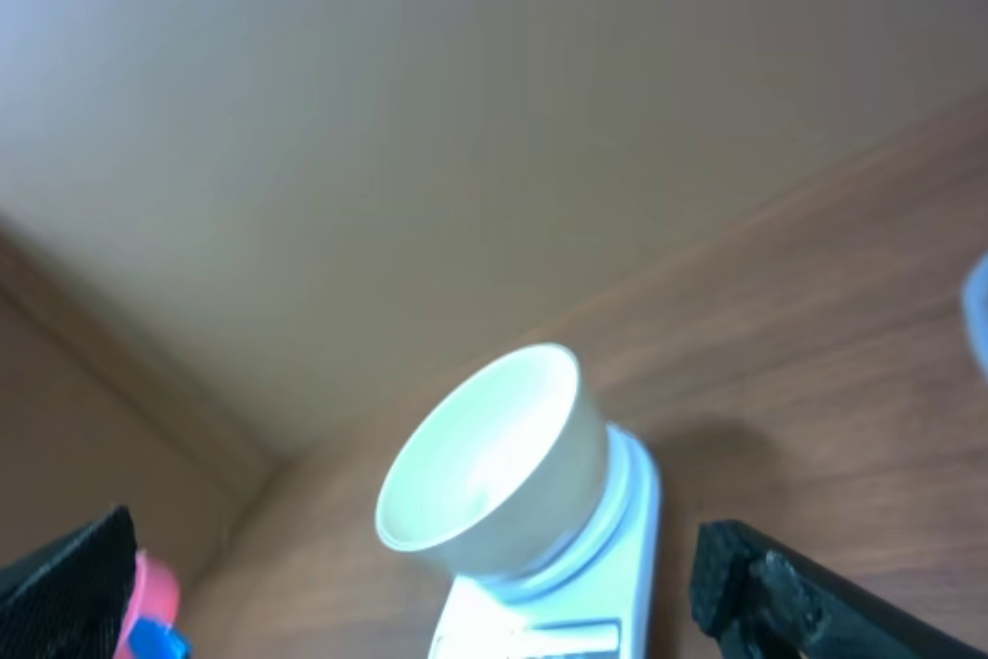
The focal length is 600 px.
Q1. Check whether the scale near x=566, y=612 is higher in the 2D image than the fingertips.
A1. no

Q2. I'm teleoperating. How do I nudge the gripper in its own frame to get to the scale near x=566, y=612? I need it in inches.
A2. 3.1 to the right, 8.3 down, 6.4 forward

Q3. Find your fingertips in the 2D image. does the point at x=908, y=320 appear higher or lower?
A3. higher

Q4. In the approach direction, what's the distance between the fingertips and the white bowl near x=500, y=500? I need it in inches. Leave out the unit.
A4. 6.7

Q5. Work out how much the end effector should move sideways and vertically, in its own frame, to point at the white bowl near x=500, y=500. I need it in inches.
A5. 1.5 to the right, 5.4 down

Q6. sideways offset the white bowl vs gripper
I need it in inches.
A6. 1.5 to the right

